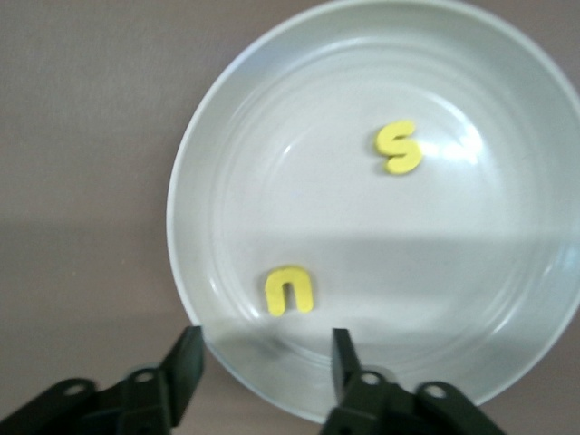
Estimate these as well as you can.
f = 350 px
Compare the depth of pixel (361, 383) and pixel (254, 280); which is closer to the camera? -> pixel (361, 383)
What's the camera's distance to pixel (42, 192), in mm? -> 178
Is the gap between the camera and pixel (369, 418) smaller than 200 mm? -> Yes
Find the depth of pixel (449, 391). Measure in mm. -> 104
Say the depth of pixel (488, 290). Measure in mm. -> 178
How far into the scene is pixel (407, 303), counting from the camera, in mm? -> 181
